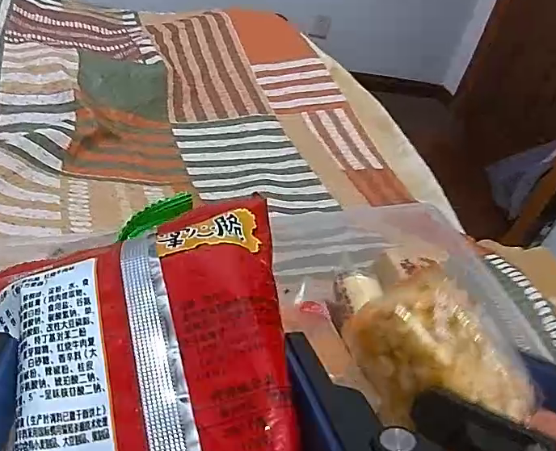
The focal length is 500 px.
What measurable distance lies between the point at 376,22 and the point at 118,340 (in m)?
2.04

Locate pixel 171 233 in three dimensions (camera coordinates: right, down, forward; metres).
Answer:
(-0.028, 0.002, 0.128)

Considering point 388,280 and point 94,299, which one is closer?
point 94,299

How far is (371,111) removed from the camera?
0.61 m

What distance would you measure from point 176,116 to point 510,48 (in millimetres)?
1939

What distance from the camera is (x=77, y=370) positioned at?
97mm

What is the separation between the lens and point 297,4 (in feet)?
5.55

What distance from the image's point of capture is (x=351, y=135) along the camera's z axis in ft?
1.82

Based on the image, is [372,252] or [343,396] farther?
[372,252]

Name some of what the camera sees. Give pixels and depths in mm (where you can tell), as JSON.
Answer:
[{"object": "red snack packet", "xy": [149, 404], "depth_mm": 94}, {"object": "clear plastic box", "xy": [433, 226]}]

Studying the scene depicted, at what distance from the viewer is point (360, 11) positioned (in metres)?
1.83

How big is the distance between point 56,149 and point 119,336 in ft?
1.11

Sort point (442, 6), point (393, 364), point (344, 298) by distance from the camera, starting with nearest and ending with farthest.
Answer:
1. point (393, 364)
2. point (344, 298)
3. point (442, 6)

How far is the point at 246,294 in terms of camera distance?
0.11m

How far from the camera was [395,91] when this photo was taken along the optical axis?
2209mm

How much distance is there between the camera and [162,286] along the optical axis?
4.41 inches

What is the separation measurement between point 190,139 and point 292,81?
0.589 feet

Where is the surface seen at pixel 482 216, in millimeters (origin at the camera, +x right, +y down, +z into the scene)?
(753, -28, 1702)
